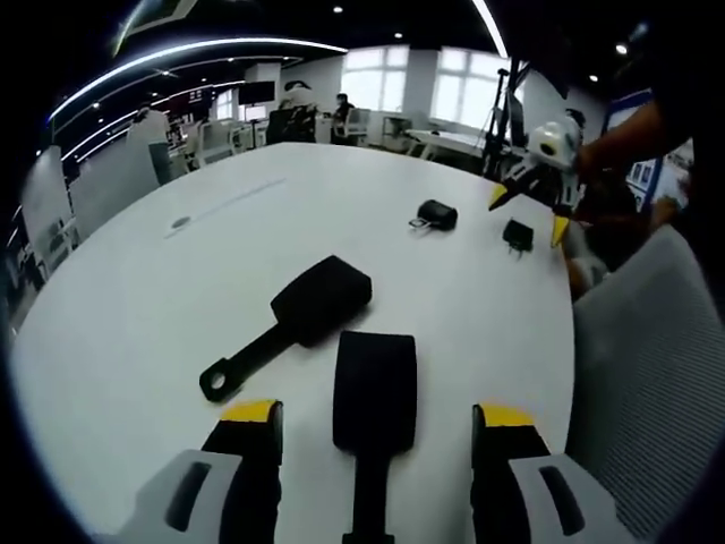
Prompt: Please tell me whether the spot at (x=256, y=342) or the spot at (x=381, y=286) is farther from the camera.
Response: the spot at (x=381, y=286)

Prompt: Please tell me whether the spot at (x=513, y=253) or the spot at (x=504, y=289) is farther from the camera.
Response: the spot at (x=513, y=253)

Prompt: Please tell me whether the spot at (x=264, y=118) or the spot at (x=527, y=175) is farther from the camera.
Response: the spot at (x=264, y=118)

Prompt: How far from the camera would you say the spot at (x=468, y=261) is? Use centimetres.
Response: 26.7 cm

